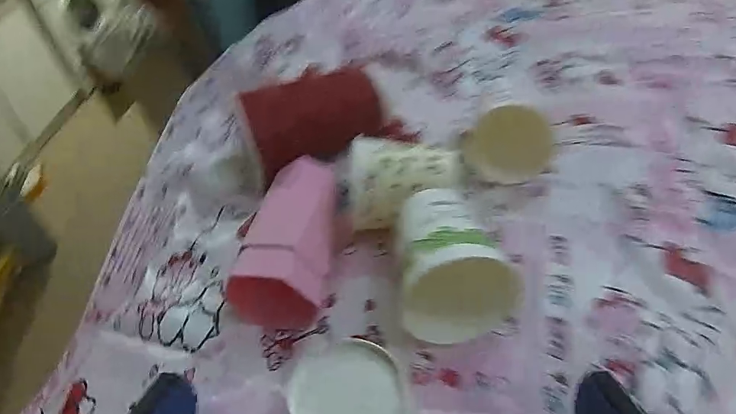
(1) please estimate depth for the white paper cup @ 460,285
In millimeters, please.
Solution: 260 millimeters
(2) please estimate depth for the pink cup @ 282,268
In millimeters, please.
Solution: 285 millimeters
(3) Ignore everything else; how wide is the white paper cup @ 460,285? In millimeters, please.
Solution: 58 millimeters
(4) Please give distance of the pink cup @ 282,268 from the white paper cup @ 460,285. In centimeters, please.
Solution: 10.9 centimeters
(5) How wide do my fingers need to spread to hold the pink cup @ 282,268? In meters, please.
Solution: 0.059 meters
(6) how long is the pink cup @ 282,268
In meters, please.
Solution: 0.129 meters
